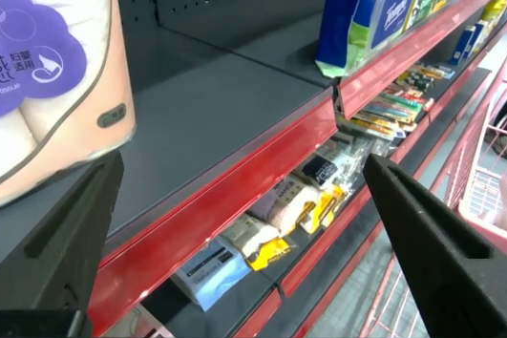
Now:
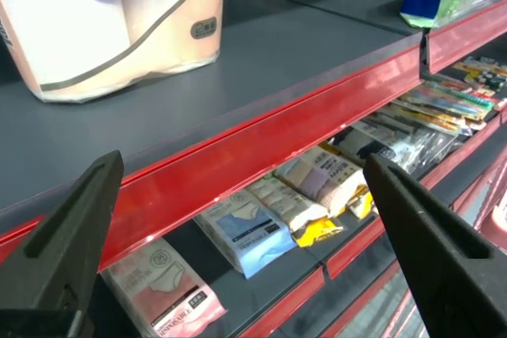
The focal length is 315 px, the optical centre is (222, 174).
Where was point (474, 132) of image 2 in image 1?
[407, 134]
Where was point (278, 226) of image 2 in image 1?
[231, 254]
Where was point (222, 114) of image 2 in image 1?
[132, 217]
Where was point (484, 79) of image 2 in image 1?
[413, 81]
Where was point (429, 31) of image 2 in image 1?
[340, 80]
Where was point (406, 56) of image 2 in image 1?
[320, 110]
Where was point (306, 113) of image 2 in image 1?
[223, 192]
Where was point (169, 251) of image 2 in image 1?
hidden
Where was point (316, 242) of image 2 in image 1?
[270, 263]
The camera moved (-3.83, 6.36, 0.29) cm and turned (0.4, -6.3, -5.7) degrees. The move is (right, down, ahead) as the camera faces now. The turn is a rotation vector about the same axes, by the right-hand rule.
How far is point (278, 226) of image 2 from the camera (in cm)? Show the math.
Same point in image 1: (231, 254)
Lens distortion: small
With the camera's turn undone = (231, 254) rotated by (-0.4, 6.3, 5.7) degrees = (258, 259)
Shift in y = 259 - 226 = 33 px
Pixels from centre = 259 - 174 = 85 px
Depth = (focal length * move down - pixels from centre * move ahead) / shift = (315 * 6.36 - 85 * 0.29) / 33 = (2003.4 - 24.65) / 33 = 1978.75 / 33 = 60.0 cm
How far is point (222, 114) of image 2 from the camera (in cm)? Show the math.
Same point in image 1: (132, 217)
Lens distortion: small
With the camera's turn undone = (132, 217) rotated by (-0.4, 6.3, 5.7) degrees = (165, 211)
Shift in y = 211 - 114 = 97 px
Pixels from centre = 211 - 174 = 37 px
Depth = (focal length * move down - pixels from centre * move ahead) / shift = (315 * 6.36 - 37 * 0.29) / 97 = (2003.4 - 10.73) / 97 = 1992.67 / 97 = 20.5 cm
